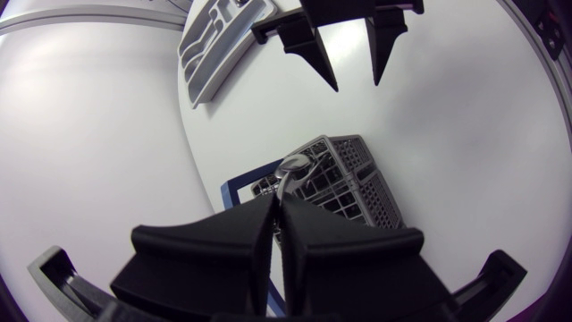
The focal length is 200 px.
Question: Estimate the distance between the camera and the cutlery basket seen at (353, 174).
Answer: 0.213 metres

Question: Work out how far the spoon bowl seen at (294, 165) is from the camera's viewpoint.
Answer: 0.212 metres

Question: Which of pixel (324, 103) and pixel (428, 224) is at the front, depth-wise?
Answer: pixel (428, 224)

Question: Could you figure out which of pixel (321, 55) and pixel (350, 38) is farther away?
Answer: pixel (350, 38)

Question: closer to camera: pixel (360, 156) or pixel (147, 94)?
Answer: pixel (360, 156)

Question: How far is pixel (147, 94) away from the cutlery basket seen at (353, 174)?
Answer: 0.830 metres

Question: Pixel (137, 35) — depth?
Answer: 0.802 metres

